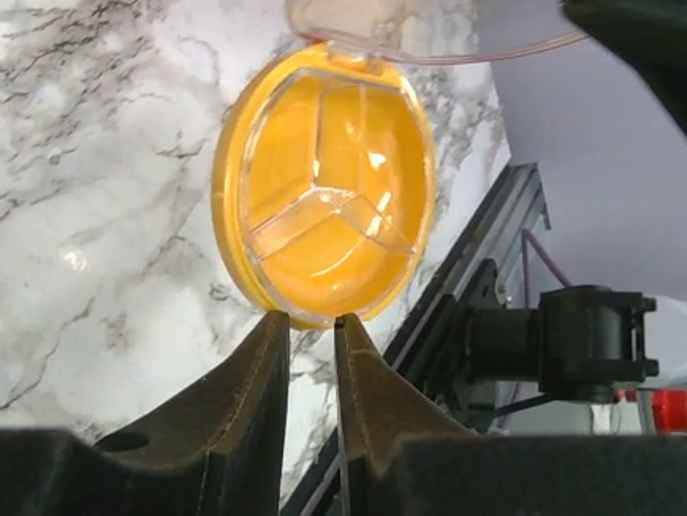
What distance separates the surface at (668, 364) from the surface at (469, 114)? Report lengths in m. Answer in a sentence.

Taking depth into account, the surface at (668, 364) and the surface at (469, 114) are 0.298 metres apart.

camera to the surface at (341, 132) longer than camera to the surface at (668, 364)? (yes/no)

no

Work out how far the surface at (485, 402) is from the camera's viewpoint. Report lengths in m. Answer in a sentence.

In camera coordinates, the surface at (485, 402) has a depth of 0.581 metres.

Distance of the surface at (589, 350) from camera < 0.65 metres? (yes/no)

yes

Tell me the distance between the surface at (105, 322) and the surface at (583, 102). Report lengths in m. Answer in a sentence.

The surface at (105, 322) and the surface at (583, 102) are 0.612 metres apart.

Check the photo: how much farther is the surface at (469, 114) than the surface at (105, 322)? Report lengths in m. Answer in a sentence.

Relative to the surface at (105, 322), the surface at (469, 114) is further back by 0.361 metres.

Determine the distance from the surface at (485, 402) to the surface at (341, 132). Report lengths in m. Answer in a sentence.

The actual distance between the surface at (485, 402) and the surface at (341, 132) is close to 0.468 metres.

